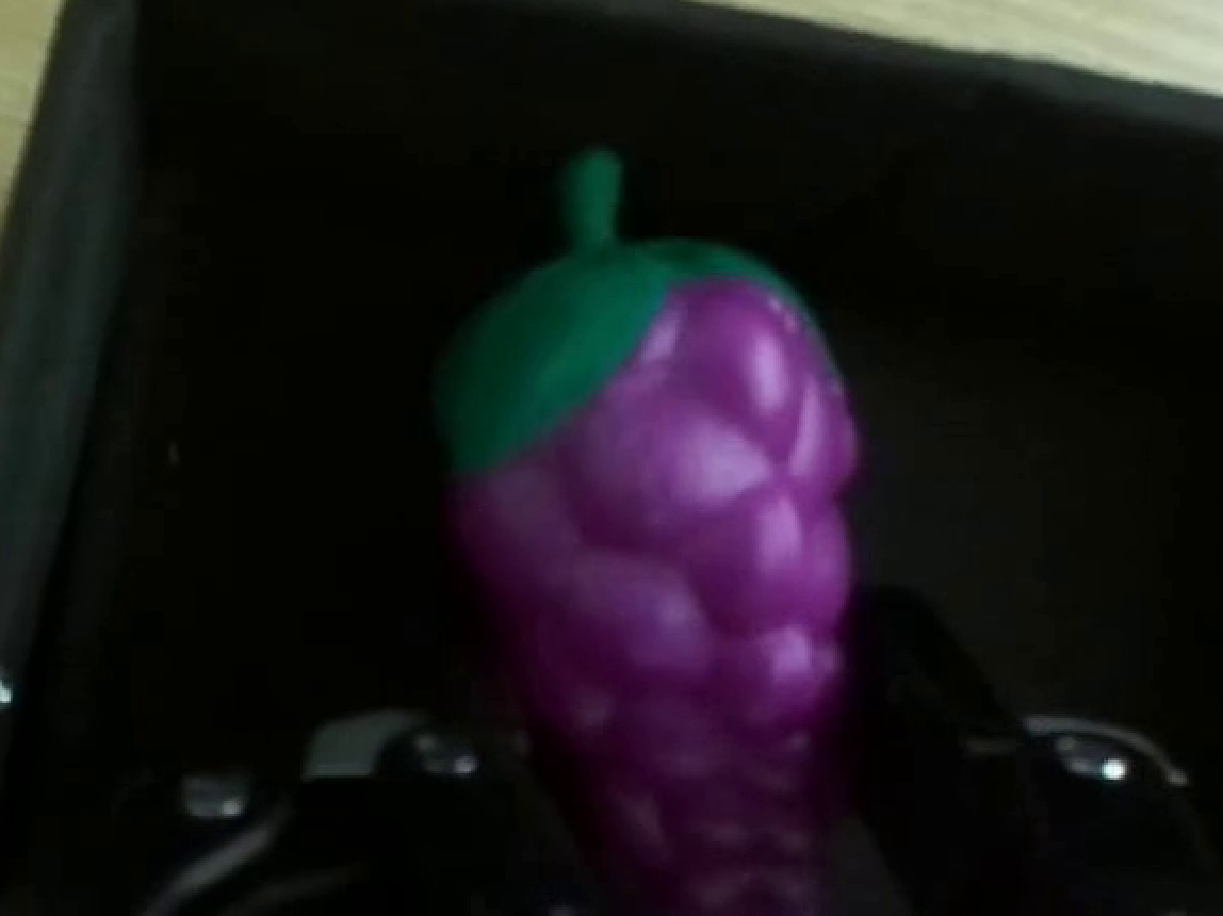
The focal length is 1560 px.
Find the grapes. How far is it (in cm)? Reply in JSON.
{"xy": [672, 516], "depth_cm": 14.6}
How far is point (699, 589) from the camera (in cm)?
14.8
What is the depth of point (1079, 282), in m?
0.181
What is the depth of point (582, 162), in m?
0.166
